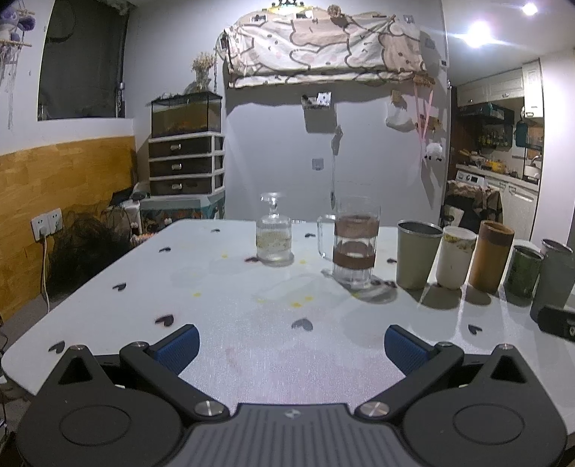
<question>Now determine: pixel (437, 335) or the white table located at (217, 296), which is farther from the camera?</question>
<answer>The white table located at (217, 296)</answer>
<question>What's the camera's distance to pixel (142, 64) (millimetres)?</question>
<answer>1209mm</answer>
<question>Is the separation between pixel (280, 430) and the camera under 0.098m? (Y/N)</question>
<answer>Y</answer>
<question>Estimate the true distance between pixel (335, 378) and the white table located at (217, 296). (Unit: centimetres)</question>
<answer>22.8cm</answer>
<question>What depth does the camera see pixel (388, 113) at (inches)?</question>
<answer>46.2in</answer>
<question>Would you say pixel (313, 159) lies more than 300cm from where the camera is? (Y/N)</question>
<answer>N</answer>
